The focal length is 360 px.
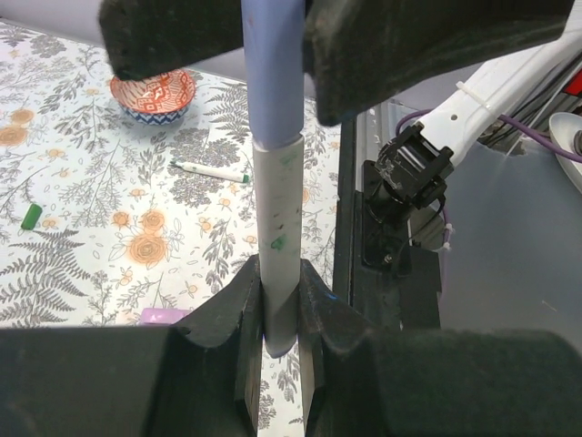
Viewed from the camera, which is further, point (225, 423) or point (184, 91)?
point (184, 91)

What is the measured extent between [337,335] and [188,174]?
472mm

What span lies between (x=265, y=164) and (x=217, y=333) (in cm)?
3.7

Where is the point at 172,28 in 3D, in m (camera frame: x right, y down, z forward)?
(-0.023, -0.040, 0.073)

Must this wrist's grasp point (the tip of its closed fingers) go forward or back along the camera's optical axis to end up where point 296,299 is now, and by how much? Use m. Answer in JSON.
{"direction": "back", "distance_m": 0.036}

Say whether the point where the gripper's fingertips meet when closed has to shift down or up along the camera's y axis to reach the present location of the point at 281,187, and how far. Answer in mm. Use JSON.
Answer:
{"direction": "up", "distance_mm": 26}

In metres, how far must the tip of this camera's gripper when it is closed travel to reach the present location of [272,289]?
0.042

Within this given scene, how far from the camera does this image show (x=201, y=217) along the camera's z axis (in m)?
0.475

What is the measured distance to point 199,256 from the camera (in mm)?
442

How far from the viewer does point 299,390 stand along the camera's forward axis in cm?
37.8

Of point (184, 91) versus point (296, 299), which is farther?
point (184, 91)

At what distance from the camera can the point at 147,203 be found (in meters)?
0.470

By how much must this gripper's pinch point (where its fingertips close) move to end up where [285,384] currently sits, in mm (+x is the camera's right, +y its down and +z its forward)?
(4, 155, 229)

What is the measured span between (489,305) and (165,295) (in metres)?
0.427

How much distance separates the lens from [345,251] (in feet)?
1.611

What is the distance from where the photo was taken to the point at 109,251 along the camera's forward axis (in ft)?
1.385

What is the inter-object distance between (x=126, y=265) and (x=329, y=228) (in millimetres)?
268

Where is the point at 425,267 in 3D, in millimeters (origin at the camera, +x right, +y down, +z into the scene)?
(199, 64, 500)

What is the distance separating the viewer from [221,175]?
515 millimetres

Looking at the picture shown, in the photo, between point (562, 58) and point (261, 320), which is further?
point (562, 58)

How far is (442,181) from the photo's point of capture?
42.2 cm

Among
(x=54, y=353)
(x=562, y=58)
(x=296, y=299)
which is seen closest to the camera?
(x=54, y=353)

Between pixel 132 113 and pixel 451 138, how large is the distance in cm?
41.4

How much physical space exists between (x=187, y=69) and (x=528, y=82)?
1.732ft

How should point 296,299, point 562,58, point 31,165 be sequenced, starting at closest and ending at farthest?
point 296,299 < point 562,58 < point 31,165

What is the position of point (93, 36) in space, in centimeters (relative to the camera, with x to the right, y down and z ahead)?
(-36.1, -35.0, 66.8)

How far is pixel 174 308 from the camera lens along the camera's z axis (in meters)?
0.399
